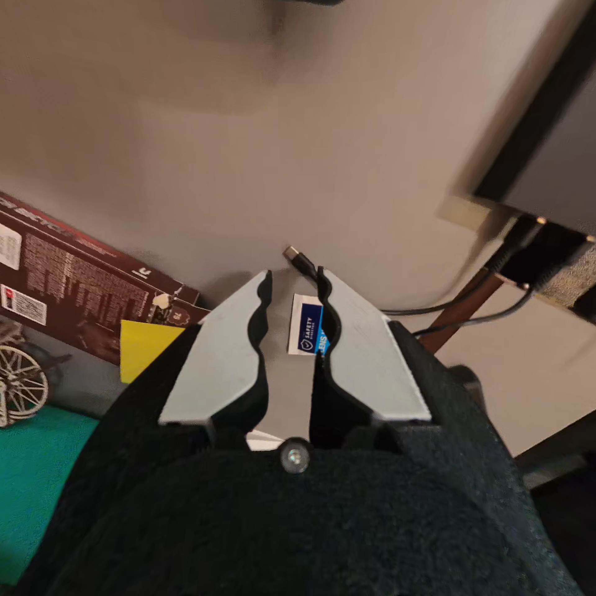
<question>closer to camera: point 326,87 or point 182,431?</question>
<answer>point 182,431</answer>
<question>Roughly how far is point 358,424 from point 487,76 in the actual scene?</question>
<answer>17.1 cm</answer>
<question>is point 445,40 more distant from the lens than point 358,424
Return a boolean.</question>
<answer>true</answer>
<question>Point 129,220 — depth?</question>
<answer>17.2 cm</answer>
<question>Is the separation between point 582,542 and the camera under 23 cm? Return a boolean.</question>
<answer>false</answer>
<question>Between point 445,40 and point 326,87, what's the distance?</question>
<answer>5.7 cm</answer>
<question>What's the range from the camera to point 487,76?</question>
<answer>12.3 cm</answer>
<question>Report the point-to-point distance between point 582,542 and point 182,431.</question>
<answer>87.5 cm</answer>
